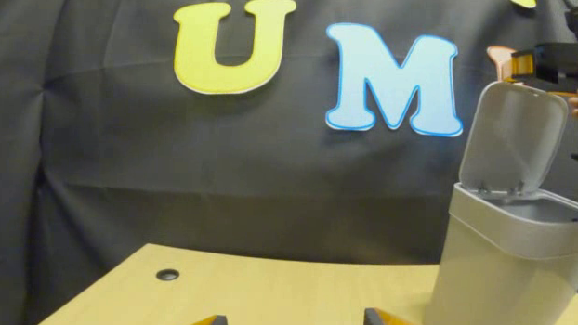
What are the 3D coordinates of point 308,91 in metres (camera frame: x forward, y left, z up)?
(0.727, -0.050, 0.204)

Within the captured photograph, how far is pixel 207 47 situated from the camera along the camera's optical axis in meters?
0.721

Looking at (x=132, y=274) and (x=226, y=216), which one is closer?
(x=132, y=274)

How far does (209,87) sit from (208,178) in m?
0.269

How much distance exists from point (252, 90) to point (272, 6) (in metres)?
0.286

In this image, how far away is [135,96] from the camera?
0.729 metres

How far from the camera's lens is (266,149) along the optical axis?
0.739 m

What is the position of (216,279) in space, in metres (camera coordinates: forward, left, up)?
(0.624, 0.171, -0.306)

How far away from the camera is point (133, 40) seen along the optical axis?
716mm

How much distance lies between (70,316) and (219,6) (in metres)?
0.924

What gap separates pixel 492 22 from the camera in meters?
0.675

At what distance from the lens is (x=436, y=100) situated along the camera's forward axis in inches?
27.86

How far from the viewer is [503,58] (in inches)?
27.44

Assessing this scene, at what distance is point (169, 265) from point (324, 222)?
16.70 inches

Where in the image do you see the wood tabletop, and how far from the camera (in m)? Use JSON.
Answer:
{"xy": [292, 311], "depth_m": 0.517}

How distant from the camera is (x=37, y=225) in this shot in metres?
0.695
